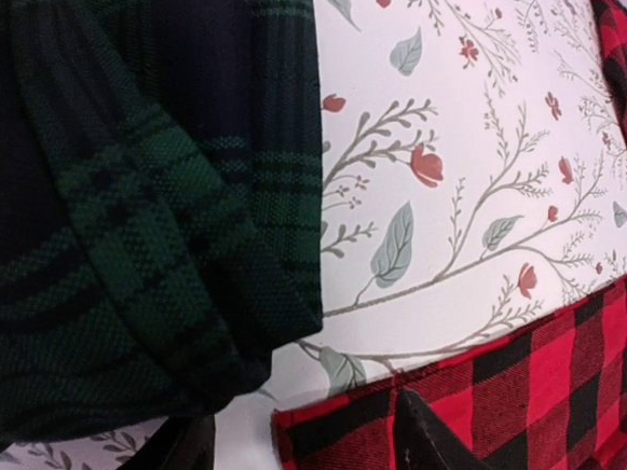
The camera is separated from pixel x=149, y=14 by 76 mm.
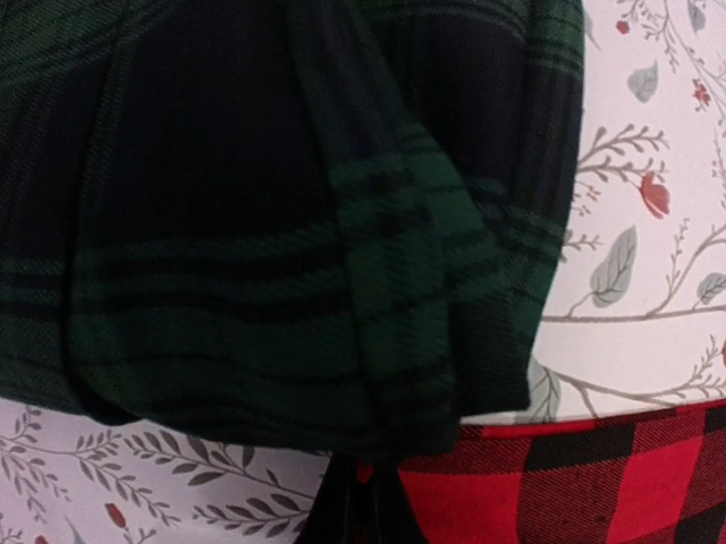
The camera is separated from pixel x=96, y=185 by 73 mm.
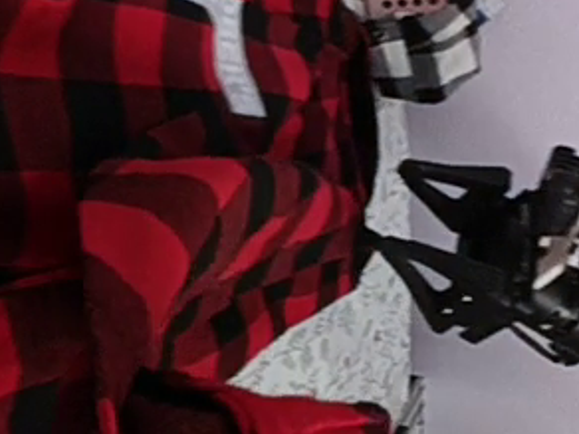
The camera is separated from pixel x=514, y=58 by 803 mm.
